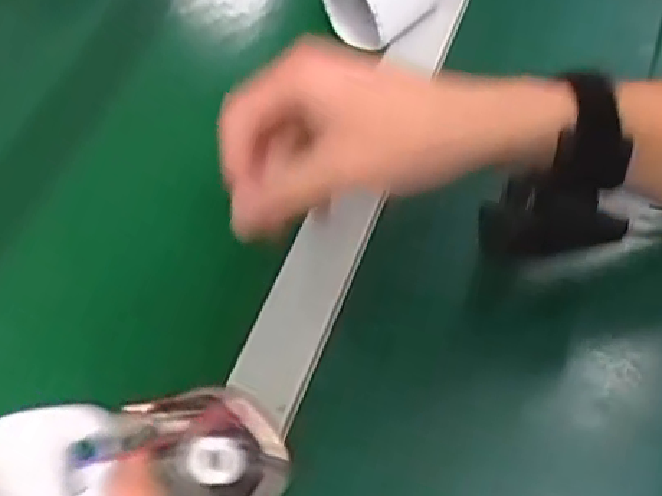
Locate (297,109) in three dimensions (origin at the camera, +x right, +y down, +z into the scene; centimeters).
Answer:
(-1.4, -5.8, 34.7)

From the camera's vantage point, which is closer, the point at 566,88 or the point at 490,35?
the point at 566,88

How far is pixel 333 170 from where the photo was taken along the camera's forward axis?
1.192ft

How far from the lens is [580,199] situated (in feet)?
1.280

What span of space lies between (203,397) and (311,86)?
13.6 cm

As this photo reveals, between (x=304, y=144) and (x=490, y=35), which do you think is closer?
(x=304, y=144)

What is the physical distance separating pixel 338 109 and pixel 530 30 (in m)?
0.356

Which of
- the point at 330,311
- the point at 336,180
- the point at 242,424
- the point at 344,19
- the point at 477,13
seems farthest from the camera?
the point at 477,13

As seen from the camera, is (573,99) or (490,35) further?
(490,35)

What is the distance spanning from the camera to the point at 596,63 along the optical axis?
658 mm

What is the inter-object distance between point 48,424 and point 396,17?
37.9 centimetres

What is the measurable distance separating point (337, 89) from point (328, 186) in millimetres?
45

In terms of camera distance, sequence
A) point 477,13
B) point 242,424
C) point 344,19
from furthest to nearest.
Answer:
1. point 477,13
2. point 344,19
3. point 242,424

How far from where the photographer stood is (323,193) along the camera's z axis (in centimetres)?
37.2

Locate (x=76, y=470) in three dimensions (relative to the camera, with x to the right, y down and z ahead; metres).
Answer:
(-0.100, 0.088, 0.327)

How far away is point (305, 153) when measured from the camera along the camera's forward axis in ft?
1.180

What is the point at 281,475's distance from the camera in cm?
32.7

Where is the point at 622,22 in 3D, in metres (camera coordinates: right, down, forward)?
(0.219, -0.170, 0.604)

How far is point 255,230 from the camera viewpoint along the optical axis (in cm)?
38.0

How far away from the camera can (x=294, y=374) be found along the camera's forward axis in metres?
0.428

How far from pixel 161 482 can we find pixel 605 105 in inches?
9.73

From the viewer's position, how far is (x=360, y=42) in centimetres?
59.1
